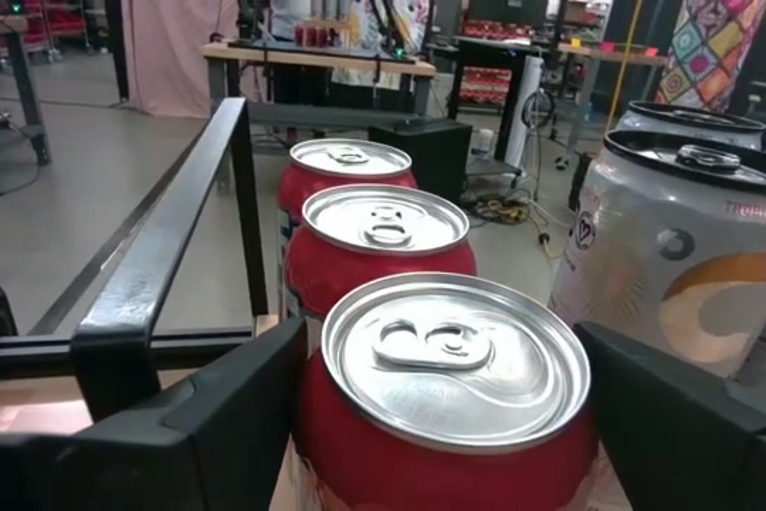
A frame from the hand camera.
- If someone pokes the left side of the black-topped can located at (701, 217) from the camera's perspective, does it slide farther or closer with respect to the red can located at (332, 162)?
[a] farther
[b] closer
- [a]
- Which side of the red can located at (332, 162) would I tap, right or left as seen in the image, to move it farther from the black-topped can located at (701, 217)?
[a] right
[b] left
- [a]
